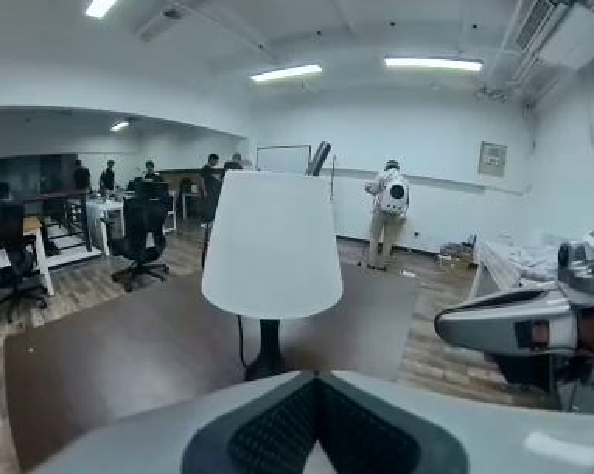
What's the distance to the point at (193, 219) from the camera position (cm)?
About 558.2 cm.

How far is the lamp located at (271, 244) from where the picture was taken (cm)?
About 26.5 cm.

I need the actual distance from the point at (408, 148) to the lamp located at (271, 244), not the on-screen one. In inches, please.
About 162.1 in.

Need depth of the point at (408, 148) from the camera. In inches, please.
About 141.8 in.

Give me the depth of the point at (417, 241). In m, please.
About 3.869 m.

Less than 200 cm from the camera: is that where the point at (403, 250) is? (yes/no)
No.

